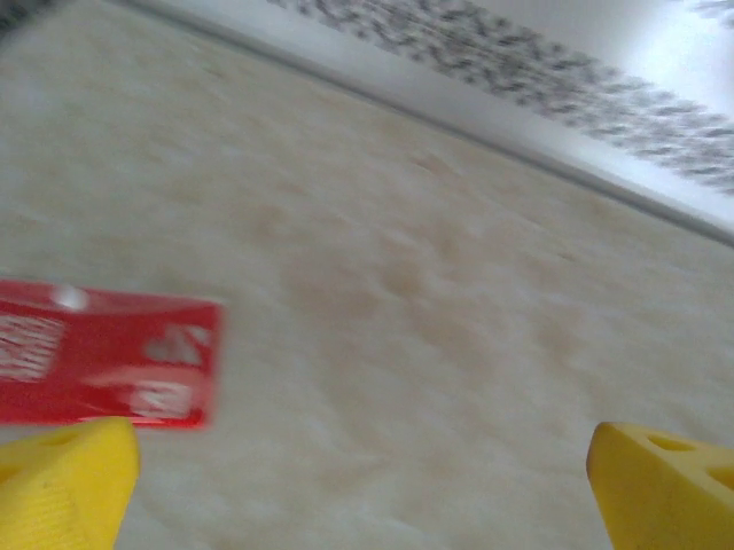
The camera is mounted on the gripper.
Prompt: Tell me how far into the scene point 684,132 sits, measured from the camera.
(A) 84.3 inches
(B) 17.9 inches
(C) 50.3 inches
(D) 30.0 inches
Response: B

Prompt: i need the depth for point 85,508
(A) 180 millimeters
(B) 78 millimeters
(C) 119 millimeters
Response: B

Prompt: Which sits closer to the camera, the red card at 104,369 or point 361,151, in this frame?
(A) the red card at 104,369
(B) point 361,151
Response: A

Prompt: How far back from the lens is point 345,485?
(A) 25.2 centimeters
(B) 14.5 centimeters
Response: A

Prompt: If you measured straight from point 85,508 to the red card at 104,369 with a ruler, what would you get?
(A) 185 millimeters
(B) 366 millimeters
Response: A

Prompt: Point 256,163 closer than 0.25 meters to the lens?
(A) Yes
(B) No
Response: B

